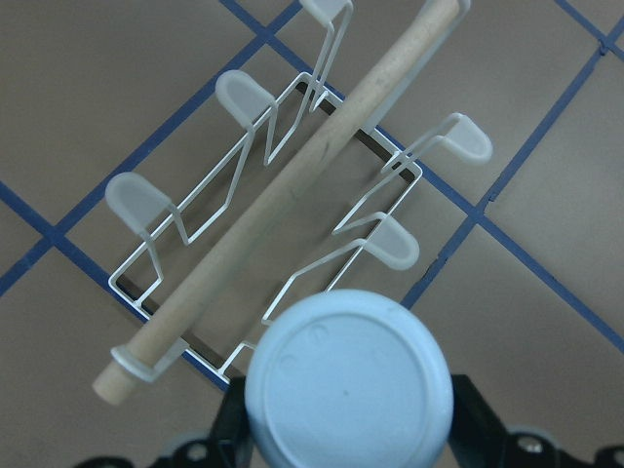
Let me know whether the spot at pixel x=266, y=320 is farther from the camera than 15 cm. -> Yes.
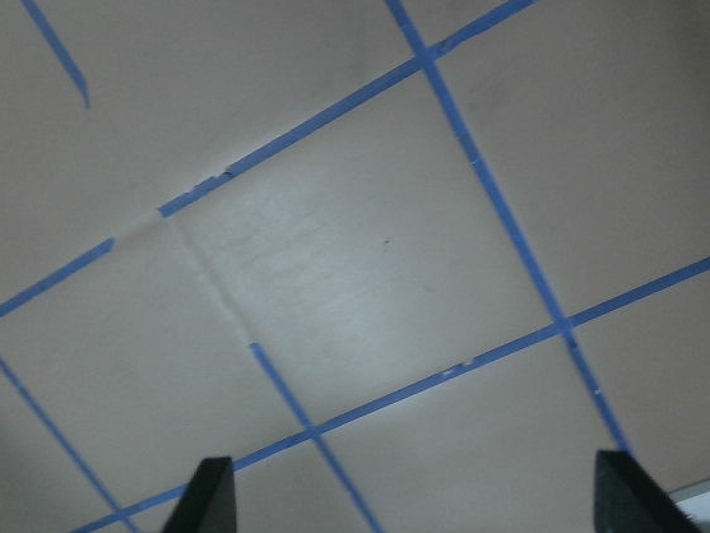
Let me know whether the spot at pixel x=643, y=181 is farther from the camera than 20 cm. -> Yes.
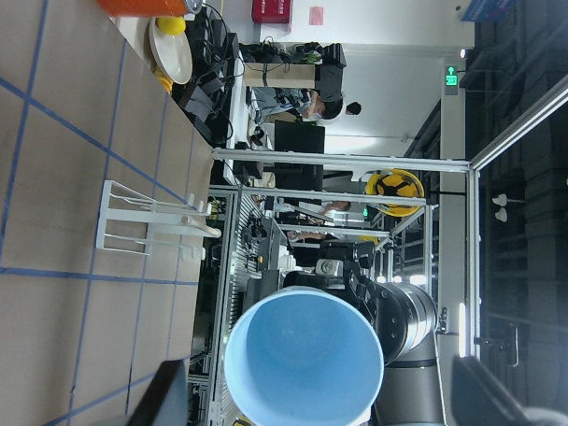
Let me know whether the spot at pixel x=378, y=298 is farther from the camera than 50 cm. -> No.
